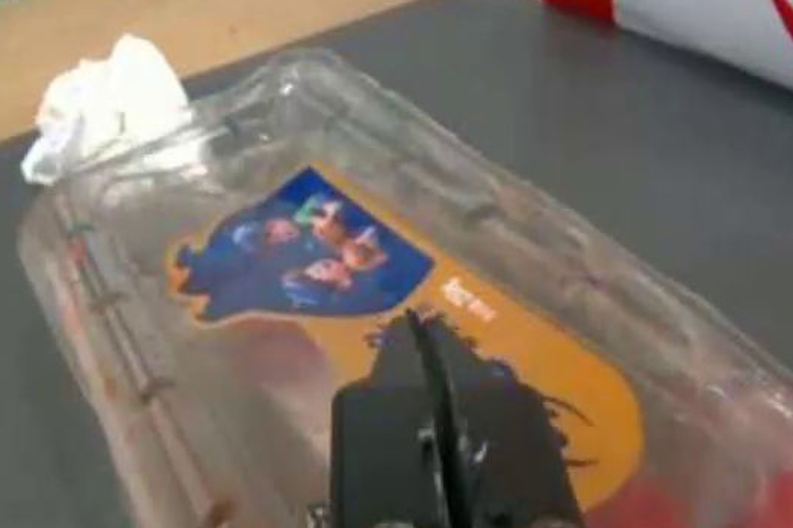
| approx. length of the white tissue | 5 cm |
